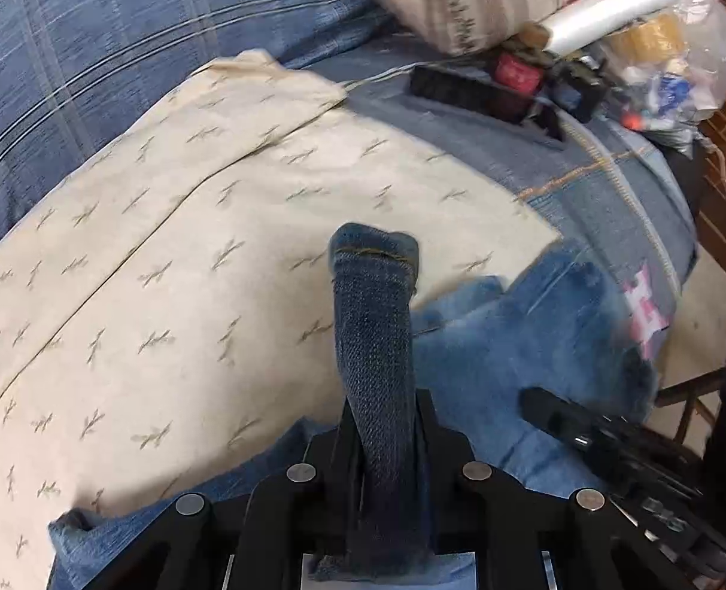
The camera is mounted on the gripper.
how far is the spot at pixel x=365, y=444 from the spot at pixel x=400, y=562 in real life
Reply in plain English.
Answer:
The spot at pixel x=365, y=444 lies at a distance from the spot at pixel x=400, y=562 of about 37 mm.
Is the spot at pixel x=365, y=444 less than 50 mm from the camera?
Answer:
nope
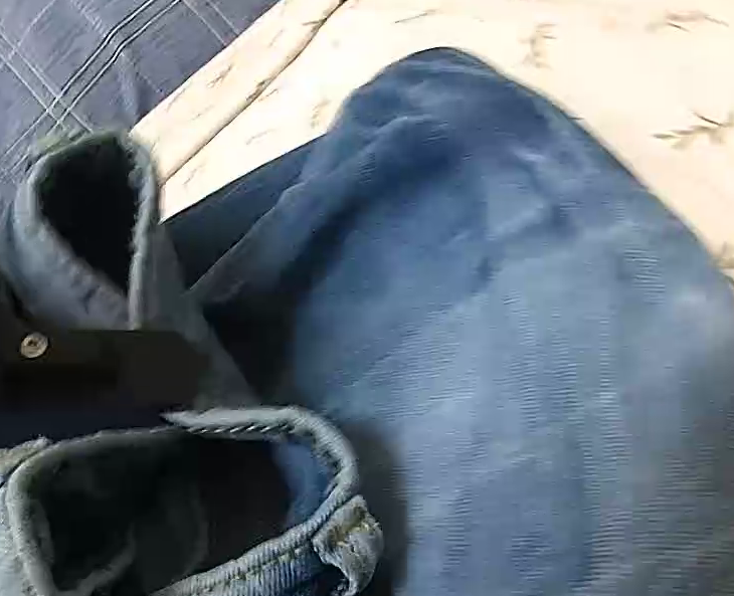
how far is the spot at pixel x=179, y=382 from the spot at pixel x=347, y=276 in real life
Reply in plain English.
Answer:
The spot at pixel x=179, y=382 lies at a distance from the spot at pixel x=347, y=276 of about 54 mm.
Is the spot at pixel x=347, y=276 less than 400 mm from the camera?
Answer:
yep
